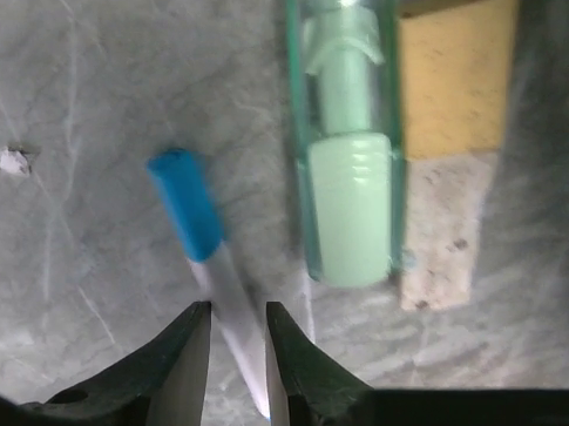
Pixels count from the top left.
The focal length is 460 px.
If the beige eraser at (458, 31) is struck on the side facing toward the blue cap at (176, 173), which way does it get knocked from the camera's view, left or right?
Right
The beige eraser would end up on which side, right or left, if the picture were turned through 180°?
Left
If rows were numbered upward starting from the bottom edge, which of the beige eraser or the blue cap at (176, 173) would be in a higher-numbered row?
The beige eraser
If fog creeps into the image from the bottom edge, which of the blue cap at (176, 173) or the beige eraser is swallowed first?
The blue cap
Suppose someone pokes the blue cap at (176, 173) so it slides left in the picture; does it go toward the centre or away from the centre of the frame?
Away from the centre
